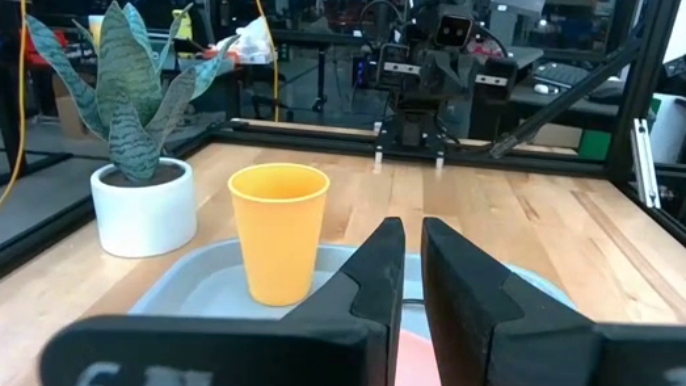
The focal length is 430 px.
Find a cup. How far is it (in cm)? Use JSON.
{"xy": [273, 205], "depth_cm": 32.3}
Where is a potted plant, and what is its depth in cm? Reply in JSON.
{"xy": [130, 110], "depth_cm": 39.1}
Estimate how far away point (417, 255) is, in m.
0.453
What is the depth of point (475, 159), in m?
0.763
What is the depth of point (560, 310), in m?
0.061
